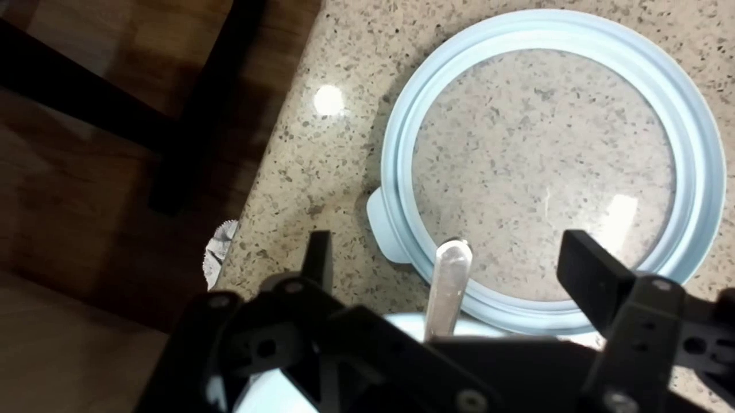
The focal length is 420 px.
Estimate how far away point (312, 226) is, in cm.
25.8
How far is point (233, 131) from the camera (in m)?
1.19
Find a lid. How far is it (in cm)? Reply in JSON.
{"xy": [542, 149], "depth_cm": 25.4}
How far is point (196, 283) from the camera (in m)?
1.13
